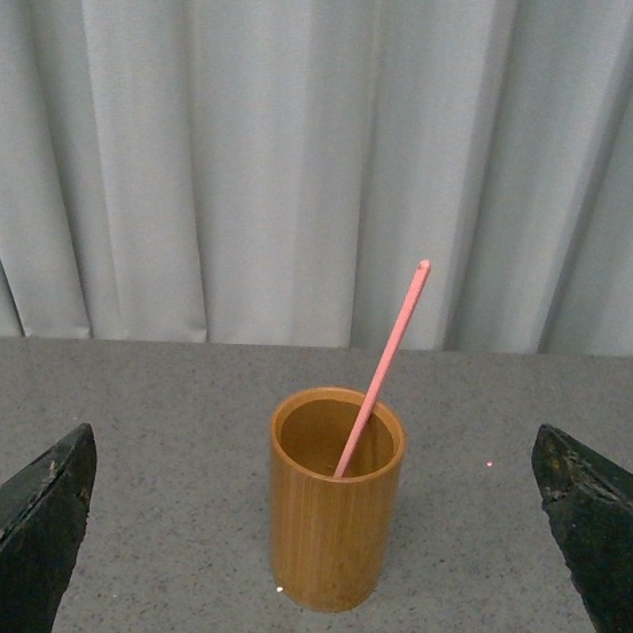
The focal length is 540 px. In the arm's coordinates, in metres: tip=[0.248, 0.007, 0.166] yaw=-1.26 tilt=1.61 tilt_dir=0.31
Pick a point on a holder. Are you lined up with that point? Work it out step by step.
Holder: pixel (339, 527)
Going straight down, the gripper lands: below the picture
Error right in the picture ≈ 0.033 m
Error up in the picture ≈ 0.141 m
Picture right, in the arm's axes = (cos(yaw), sin(yaw)) = (cos(-1.26), sin(-1.26)) = (0.306, -0.952)
Picture up, in the arm's axes = (-sin(yaw), cos(yaw)) = (0.952, 0.306)
Move = error right * picture right + error up * picture up = 0.033 * (0.306, -0.952) + 0.141 * (0.952, 0.306) = (0.144, 0.012) m
New position = tip + move = (0.248, 0.007) + (0.144, 0.012) = (0.392, 0.019) m
Distance to move = sqrt(0.144^2 + 0.012^2) = 0.144 m
Lined up (within 0.02 m)? 0.144 >= 0.02, so no
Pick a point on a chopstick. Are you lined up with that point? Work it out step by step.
Chopstick: pixel (380, 370)
Going straight down, the gripper lands: below the picture
Error right in the picture ≈ 0.063 m
Error up in the picture ≈ 0.200 m
Picture right, in the arm's axes = (cos(yaw), sin(yaw)) = (cos(-1.26), sin(-1.26)) = (0.306, -0.952)
Picture up, in the arm's axes = (-sin(yaw), cos(yaw)) = (0.952, 0.306)
Move = error right * picture right + error up * picture up = 0.063 * (0.306, -0.952) + 0.200 * (0.952, 0.306) = (0.210, 0.001) m
New position = tip + move = (0.248, 0.007) + (0.210, 0.001) = (0.458, 0.008) m
Distance to move = sqrt(0.210^2 + 0.001^2) = 0.210 m
Lined up (within 0.02 m)? 0.210 >= 0.02, so no
